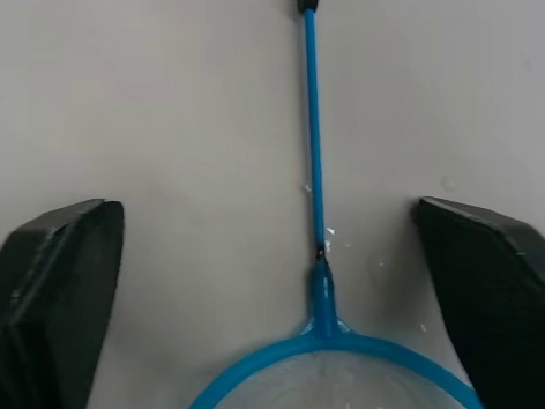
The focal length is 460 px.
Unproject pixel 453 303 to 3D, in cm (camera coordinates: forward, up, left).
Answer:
(8.4, -1.8, -3.3)

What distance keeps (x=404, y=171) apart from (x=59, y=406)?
8.1cm

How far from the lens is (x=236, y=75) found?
10.3cm

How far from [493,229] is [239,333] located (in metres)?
0.055

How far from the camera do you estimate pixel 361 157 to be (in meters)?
0.103

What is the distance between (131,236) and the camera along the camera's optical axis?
9.9 centimetres

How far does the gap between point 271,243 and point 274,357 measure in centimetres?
2.5

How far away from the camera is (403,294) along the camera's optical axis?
101 mm

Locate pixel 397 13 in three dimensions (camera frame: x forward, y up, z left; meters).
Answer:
(0.108, 0.045, -0.029)

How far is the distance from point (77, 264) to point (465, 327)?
67mm

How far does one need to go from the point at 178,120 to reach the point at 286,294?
0.046 metres

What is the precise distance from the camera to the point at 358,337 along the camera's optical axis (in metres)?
0.099

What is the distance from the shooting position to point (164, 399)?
0.309 feet

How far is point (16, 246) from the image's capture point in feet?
0.211

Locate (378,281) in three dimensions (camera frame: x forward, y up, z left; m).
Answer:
(0.101, -0.017, -0.023)

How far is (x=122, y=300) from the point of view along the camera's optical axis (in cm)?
9.6

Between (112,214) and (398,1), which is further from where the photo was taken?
(398,1)

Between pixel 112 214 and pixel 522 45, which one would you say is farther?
pixel 522 45

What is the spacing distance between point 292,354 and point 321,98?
5.7cm

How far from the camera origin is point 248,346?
98mm
